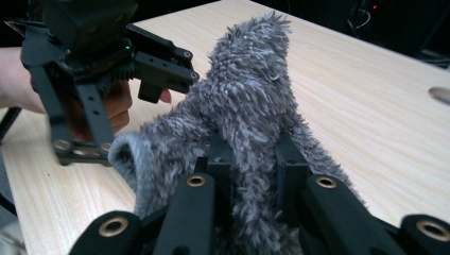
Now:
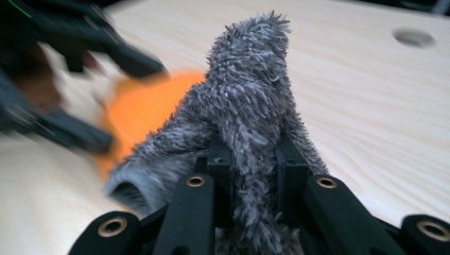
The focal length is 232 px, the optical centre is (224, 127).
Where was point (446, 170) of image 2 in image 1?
out of view
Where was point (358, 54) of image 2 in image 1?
[393, 105]
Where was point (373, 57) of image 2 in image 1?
[408, 110]
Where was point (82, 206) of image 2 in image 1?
hidden
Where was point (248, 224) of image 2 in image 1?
moved
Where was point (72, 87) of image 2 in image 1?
hidden
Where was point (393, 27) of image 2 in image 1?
[427, 82]
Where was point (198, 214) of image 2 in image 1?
on the gripper
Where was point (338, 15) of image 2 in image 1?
[373, 61]
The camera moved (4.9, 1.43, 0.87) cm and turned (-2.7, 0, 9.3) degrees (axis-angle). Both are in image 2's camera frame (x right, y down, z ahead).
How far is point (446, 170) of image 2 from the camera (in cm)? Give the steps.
In image 1: out of view, so can't triangulate
Depth ≈ 19.4 cm
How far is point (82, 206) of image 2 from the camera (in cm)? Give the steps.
In image 1: hidden, so can't triangulate
Depth ≈ 20.5 cm
